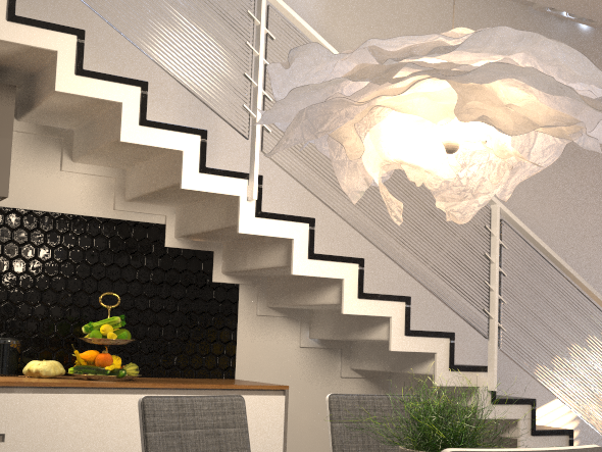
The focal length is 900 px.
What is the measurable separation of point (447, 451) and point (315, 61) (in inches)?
47.8

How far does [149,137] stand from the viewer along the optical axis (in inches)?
155

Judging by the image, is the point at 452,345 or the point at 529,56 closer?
the point at 529,56

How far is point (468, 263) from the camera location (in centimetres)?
475

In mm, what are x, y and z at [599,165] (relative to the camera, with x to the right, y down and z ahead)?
(2200, -442, 6730)

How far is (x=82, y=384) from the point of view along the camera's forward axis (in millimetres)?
3968

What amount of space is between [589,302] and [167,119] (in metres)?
2.60

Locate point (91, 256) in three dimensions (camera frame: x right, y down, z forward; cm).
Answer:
(-109, 16, 465)

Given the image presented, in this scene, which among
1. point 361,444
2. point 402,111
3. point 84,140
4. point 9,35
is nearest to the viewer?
point 402,111

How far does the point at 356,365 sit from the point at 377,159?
2.92 m

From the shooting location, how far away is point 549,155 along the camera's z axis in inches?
104

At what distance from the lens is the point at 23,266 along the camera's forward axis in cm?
447

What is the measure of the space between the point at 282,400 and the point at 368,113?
7.29 feet

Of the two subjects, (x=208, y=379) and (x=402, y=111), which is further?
(x=208, y=379)

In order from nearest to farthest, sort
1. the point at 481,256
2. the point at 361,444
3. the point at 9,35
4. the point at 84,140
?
1. the point at 361,444
2. the point at 9,35
3. the point at 84,140
4. the point at 481,256

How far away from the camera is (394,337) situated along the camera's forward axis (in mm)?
4524

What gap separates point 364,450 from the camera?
336cm

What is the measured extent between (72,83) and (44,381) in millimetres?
1315

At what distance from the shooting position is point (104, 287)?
15.3 ft

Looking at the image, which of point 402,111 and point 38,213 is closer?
point 402,111

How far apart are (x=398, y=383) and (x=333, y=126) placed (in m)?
3.07

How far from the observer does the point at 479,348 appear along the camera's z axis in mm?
5977

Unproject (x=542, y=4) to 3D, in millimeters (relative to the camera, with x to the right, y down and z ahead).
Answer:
(1613, -1479, 6129)
